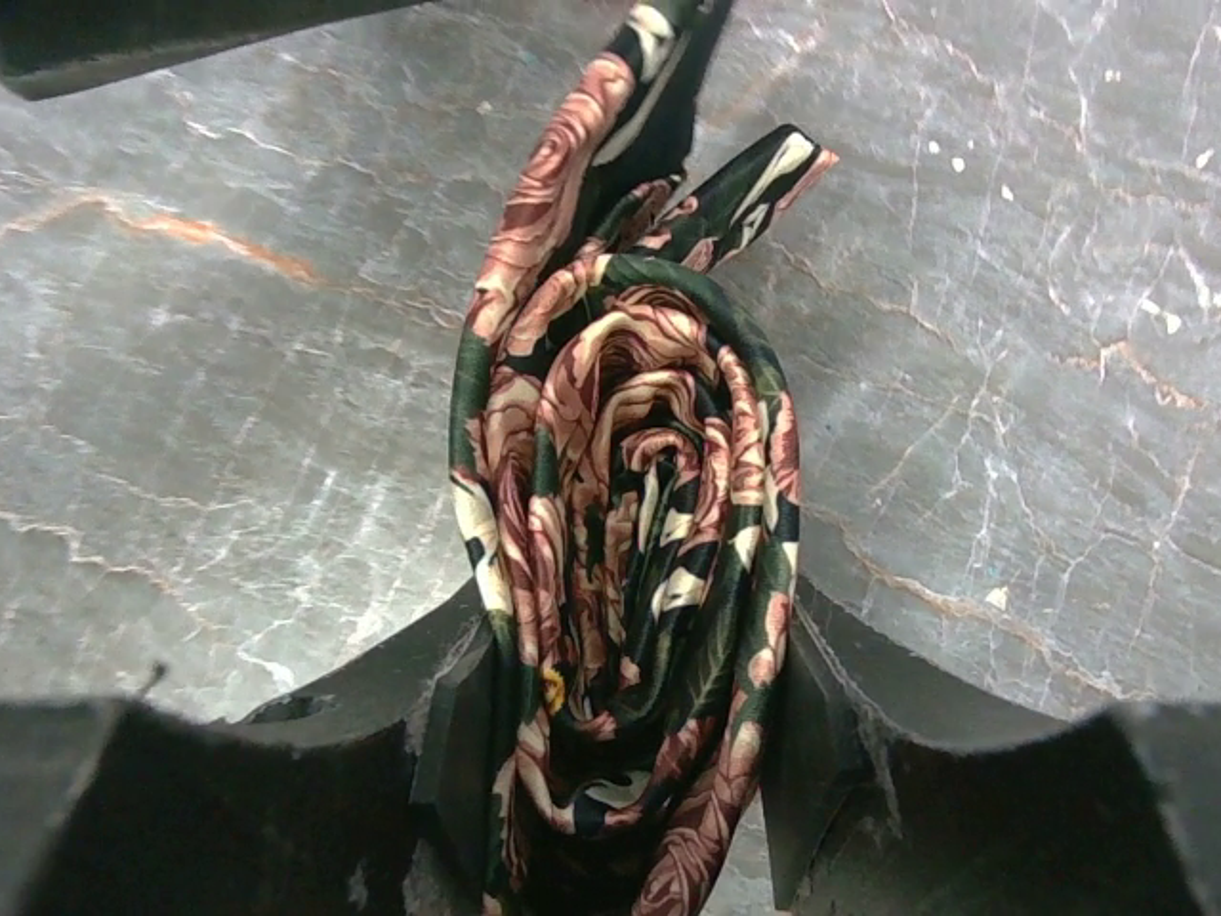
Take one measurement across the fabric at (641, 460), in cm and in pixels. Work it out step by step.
Physical size ≈ 4.3 cm
Endpoints: (451, 442), (797, 475)
Apparent size = √((797 - 451)² + (475 - 442)²) = 348 px
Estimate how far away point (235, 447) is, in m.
0.20
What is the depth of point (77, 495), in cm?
19.9
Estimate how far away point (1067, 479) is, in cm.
17.6
